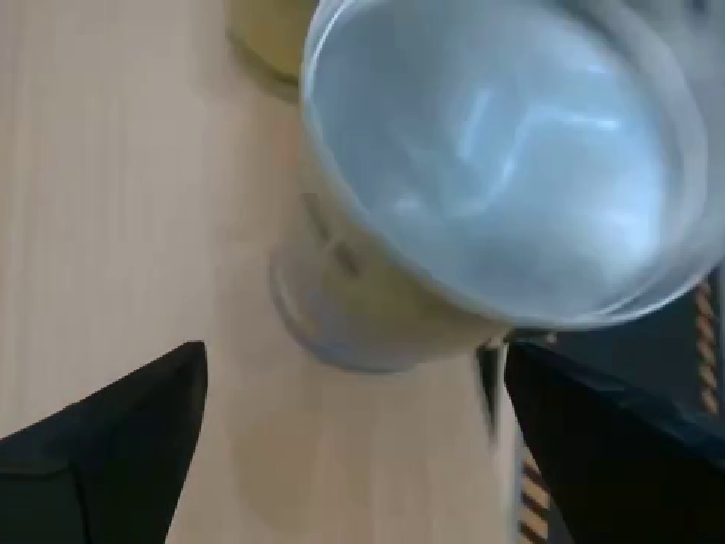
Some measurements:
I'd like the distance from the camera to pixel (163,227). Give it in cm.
Pixel (163,227) sits 16.1 centimetres from the camera.

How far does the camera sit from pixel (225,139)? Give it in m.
From the lens, pixel (225,139) is about 0.174 metres away.

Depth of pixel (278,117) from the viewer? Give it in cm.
Pixel (278,117) sits 18.1 centimetres from the camera.

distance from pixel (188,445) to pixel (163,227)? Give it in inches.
The vector from pixel (188,445) to pixel (163,227) has a length of 3.6 inches.

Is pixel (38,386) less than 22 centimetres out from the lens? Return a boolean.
True

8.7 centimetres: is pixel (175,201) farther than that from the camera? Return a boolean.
True

